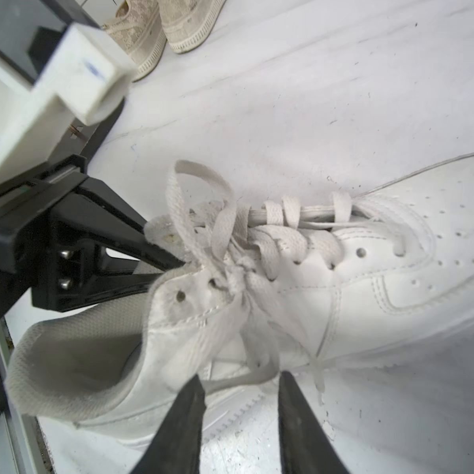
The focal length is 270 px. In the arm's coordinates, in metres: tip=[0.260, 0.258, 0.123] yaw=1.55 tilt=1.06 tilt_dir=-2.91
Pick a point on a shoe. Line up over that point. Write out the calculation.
Shoe: at (381, 279)
Spot straight below the gripper: (304, 398)
Gap right in the picture ~ 0.056 m
Gap up in the picture ~ 0.040 m
Picture right, in the arm's axes = (cos(yaw), sin(yaw)) = (cos(1.55), sin(1.55)) = (0.021, 1.000)
Picture up, in the arm's axes = (-sin(yaw), cos(yaw)) = (-1.000, 0.021)
Move = gap right * picture right + gap up * picture up = 0.056 * (0.021, 1.000) + 0.040 * (-1.000, 0.021) = (-0.039, 0.057) m
Target = tip + move = (0.260, 0.258) + (-0.039, 0.057) = (0.221, 0.315) m
Distance to move = sqrt((-0.039)**2 + 0.057**2) = 0.069 m
Lined up already (within 0.02 m)? 0.069 >= 0.02, so no
